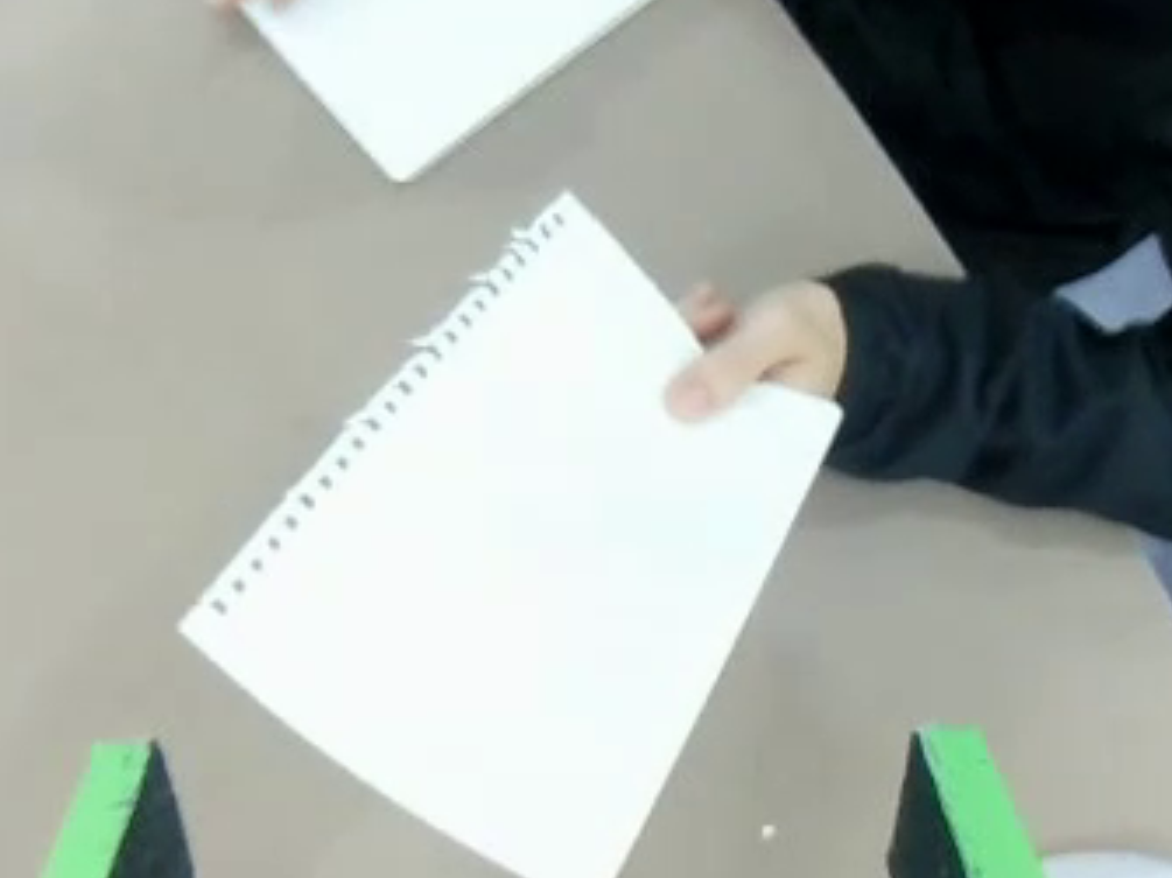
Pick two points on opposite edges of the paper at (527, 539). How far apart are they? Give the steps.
True size ≈ 13.6 cm
Edge pixels: (364, 409), (712, 686)
Size in the image = √((712 - 364)² + (686 - 409)²) = 445 px
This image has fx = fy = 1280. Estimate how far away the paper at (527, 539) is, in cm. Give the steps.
Depth = focal length · true size / size in the image = 1280 · 13.6 / 445 = 39.1 cm
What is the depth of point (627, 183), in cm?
59.8
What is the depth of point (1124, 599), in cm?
57.6
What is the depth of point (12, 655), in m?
0.548
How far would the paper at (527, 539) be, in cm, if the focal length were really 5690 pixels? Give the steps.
Depth = focal length · true size / size in the image = 5690 · 13.6 / 445 = 173.9 cm
